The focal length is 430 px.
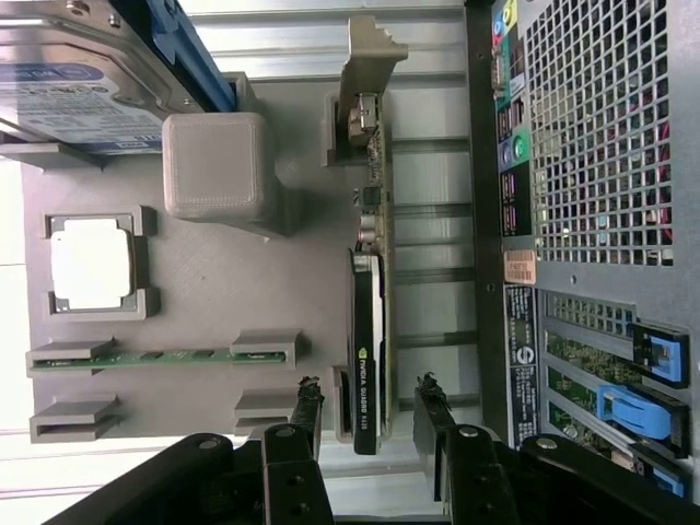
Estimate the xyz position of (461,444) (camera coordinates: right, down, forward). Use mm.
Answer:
(25, 40, 97)

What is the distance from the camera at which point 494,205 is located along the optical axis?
0.808ft

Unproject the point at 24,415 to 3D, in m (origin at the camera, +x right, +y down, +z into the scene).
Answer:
(-0.200, 0.091, 0.263)

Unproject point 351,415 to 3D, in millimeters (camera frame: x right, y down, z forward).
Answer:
(1, 67, 195)

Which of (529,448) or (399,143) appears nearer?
(529,448)

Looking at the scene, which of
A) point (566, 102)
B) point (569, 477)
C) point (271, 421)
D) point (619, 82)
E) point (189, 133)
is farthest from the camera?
point (271, 421)

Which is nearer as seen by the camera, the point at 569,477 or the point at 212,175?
the point at 569,477

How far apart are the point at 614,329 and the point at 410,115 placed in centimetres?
16.8

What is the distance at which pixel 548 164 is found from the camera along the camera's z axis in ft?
0.630

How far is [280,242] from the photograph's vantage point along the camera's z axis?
0.257 metres

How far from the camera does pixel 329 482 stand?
0.882 ft

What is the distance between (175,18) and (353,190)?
14.0 centimetres

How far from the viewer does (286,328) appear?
0.851 feet

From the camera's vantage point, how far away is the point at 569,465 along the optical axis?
90 mm

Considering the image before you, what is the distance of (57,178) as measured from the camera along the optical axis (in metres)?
0.250

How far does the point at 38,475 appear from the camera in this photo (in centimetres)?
26.5

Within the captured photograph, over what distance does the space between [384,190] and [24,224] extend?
219 millimetres

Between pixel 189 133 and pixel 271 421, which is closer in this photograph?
pixel 189 133

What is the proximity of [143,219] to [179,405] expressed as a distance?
112mm

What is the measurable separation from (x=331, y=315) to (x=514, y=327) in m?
0.107

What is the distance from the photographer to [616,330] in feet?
0.508

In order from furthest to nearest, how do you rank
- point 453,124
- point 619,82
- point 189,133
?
1. point 453,124
2. point 619,82
3. point 189,133
